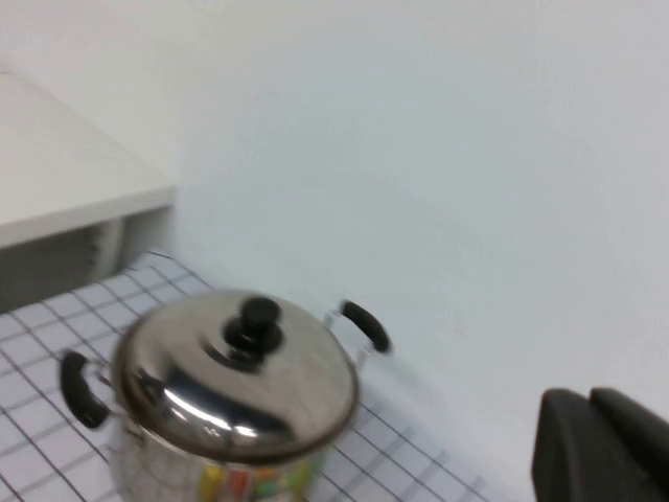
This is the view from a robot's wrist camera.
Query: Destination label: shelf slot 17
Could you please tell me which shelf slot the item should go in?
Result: Slot 17
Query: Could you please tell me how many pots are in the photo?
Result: One pot
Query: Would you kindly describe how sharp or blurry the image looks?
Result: Somewhat soft and blurry
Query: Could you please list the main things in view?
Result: Lidded metal pot, white grid surface, white wall, white ledge, dark gripper part
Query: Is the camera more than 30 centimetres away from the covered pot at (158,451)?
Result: Yes
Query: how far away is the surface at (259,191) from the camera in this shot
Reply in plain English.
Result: Seen from the camera, the surface at (259,191) lies at a depth of 83.5 centimetres.
